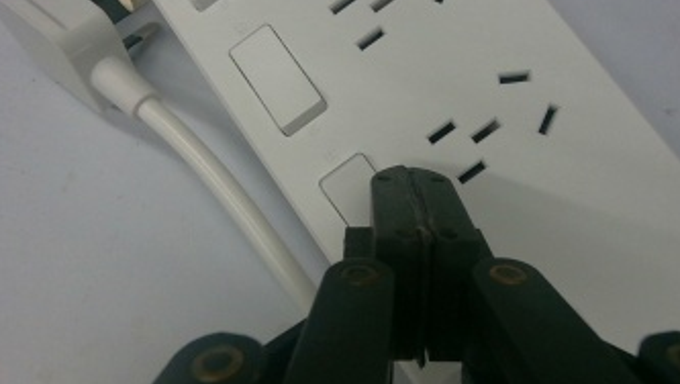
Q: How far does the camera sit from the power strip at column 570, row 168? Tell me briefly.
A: Roughly 10.6 cm.
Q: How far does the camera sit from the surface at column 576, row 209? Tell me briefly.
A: Roughly 10.5 cm.
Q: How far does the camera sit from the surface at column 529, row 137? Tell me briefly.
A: Roughly 10.8 cm.
